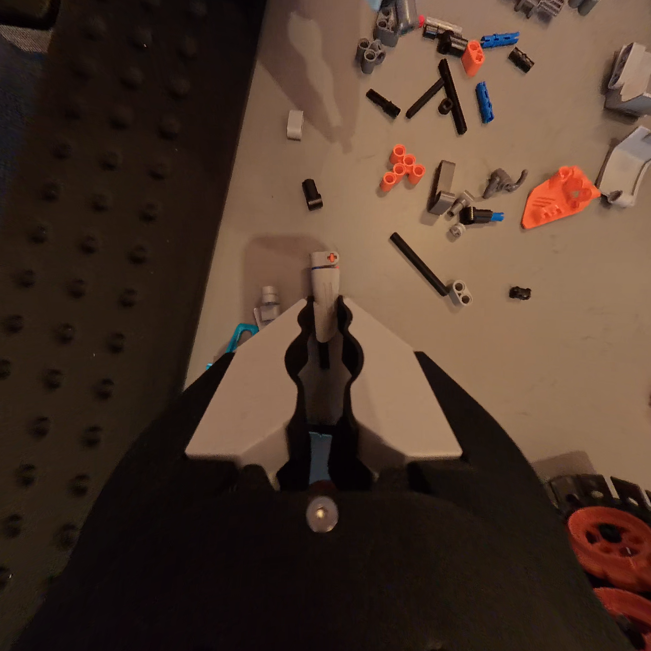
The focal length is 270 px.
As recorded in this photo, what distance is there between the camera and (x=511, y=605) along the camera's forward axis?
0.040 m

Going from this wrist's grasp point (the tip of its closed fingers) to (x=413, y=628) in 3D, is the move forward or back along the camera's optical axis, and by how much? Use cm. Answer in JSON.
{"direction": "back", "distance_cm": 11.5}

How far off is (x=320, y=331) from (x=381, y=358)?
0.059 metres

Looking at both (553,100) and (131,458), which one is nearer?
(131,458)

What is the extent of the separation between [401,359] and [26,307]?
0.558 feet

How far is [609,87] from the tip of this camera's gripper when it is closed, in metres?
0.223

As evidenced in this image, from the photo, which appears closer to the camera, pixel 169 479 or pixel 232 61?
pixel 169 479

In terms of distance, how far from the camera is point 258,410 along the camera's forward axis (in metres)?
0.073

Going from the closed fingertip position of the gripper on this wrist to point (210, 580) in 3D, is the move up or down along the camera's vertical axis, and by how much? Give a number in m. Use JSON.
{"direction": "down", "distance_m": 0.054}

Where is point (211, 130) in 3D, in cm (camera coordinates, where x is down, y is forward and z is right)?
(-10.2, 14.3, -6.0)

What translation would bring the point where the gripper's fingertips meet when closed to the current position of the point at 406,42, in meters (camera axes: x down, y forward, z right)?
(-0.162, 0.018, 0.050)

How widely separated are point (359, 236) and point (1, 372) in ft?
0.614

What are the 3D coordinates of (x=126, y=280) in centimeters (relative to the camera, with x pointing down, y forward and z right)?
(-2.2, 13.1, -9.6)

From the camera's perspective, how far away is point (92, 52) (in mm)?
138

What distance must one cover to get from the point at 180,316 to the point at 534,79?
0.849ft

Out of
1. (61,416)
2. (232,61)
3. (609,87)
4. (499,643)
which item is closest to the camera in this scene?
(499,643)

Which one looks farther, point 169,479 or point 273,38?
point 273,38

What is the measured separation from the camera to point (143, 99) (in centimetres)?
13.8

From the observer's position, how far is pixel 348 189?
0.163 m

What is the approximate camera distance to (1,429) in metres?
0.123

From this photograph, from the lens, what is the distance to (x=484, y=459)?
0.062 meters

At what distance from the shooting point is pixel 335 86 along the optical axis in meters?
0.166

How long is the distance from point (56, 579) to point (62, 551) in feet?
0.038

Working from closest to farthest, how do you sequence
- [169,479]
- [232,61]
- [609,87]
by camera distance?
1. [169,479]
2. [232,61]
3. [609,87]

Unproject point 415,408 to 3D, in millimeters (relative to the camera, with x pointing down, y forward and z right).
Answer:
(23, 75, 24)

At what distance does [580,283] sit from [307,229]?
0.555ft

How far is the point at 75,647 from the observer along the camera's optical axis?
0.118ft
